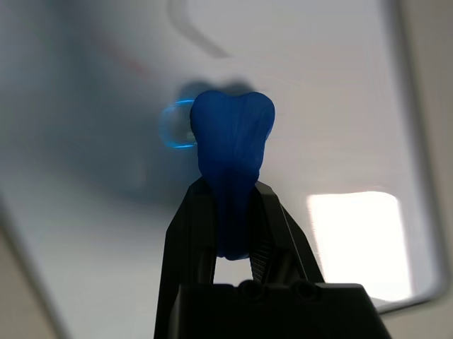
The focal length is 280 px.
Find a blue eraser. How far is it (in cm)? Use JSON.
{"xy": [231, 126], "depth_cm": 12.3}
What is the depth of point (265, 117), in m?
0.126
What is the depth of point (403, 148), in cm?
16.3
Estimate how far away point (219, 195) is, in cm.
12.2
